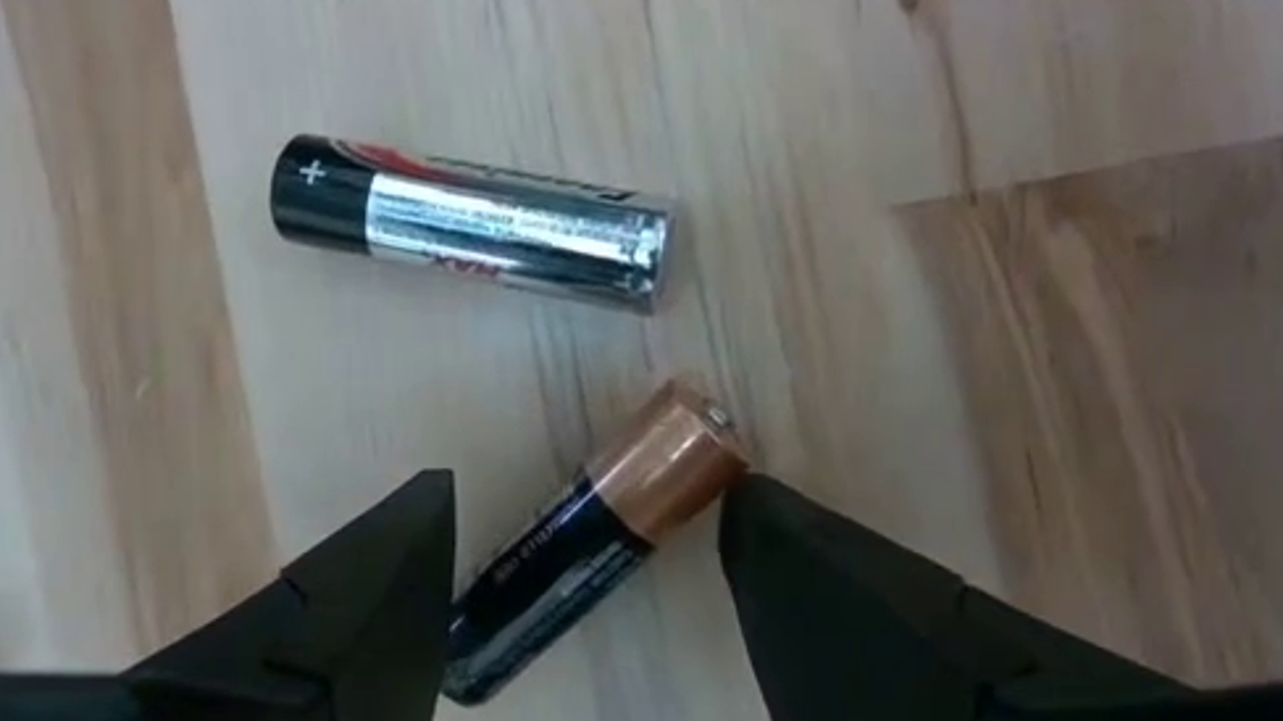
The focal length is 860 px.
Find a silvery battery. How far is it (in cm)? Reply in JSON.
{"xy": [553, 235], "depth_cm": 9.2}
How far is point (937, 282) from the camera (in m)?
0.09
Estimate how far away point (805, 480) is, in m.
0.10
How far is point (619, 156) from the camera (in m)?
0.10
